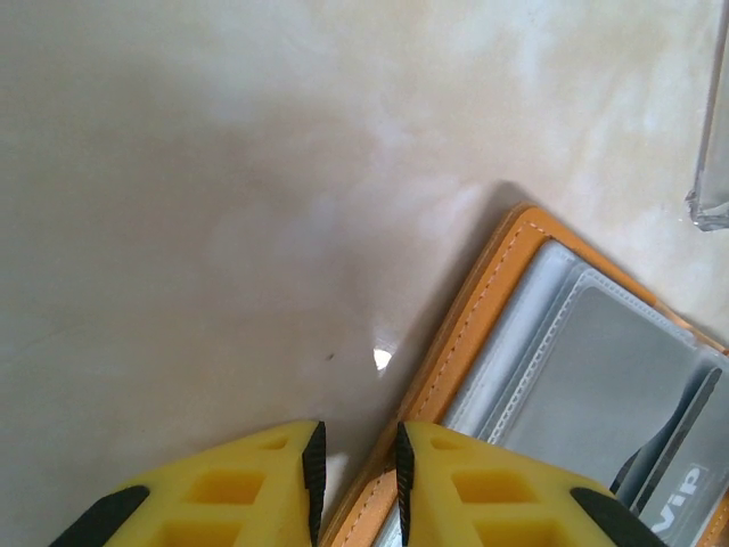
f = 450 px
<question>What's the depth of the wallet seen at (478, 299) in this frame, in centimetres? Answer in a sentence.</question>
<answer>The estimated depth of the wallet seen at (478, 299) from the camera is 9.0 centimetres.</answer>
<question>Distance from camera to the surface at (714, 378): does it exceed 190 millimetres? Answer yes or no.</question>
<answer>no</answer>
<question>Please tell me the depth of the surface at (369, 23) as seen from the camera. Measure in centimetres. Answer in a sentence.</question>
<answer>The distance between the lens and the surface at (369, 23) is 7.2 centimetres.</answer>
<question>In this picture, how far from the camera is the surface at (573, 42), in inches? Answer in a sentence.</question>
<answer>The depth of the surface at (573, 42) is 3.5 inches.</answer>
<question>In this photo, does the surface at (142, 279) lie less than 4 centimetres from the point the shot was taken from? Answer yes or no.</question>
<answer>no</answer>
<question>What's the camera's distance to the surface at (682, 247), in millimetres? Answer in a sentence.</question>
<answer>The camera is separated from the surface at (682, 247) by 124 millimetres.</answer>
